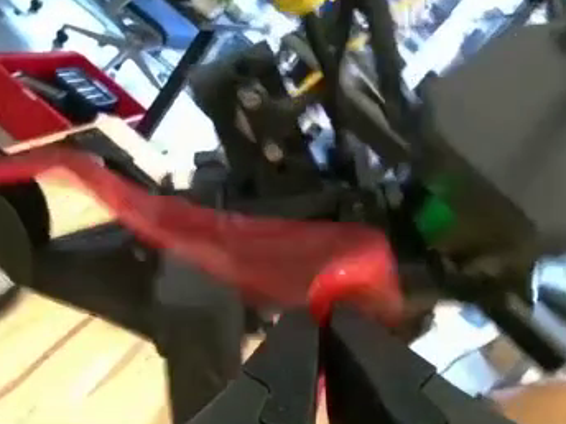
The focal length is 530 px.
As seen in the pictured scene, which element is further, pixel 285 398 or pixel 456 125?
pixel 456 125

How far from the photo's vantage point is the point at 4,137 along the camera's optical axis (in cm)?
186.7

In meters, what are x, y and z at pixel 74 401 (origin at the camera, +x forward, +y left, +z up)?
(0.359, 0.145, -0.133)

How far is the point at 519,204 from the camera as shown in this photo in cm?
13.8

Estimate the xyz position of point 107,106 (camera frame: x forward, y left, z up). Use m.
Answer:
(2.154, 0.715, 0.431)

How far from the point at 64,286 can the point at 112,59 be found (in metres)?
2.806

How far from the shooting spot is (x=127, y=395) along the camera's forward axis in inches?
15.46

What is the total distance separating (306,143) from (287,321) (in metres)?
0.105

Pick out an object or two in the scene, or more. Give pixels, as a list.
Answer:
- red wire (344,281)

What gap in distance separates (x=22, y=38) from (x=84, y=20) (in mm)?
549

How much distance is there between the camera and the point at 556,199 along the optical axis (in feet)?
0.447

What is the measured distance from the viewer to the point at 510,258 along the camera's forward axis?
16.4 centimetres

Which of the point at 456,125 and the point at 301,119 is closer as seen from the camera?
the point at 456,125

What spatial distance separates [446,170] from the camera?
150mm

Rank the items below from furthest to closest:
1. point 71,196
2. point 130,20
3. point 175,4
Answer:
point 130,20 > point 175,4 > point 71,196

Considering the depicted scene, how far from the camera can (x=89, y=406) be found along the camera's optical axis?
1.195 ft

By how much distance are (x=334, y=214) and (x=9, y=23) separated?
2887mm

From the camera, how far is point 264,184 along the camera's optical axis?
193mm
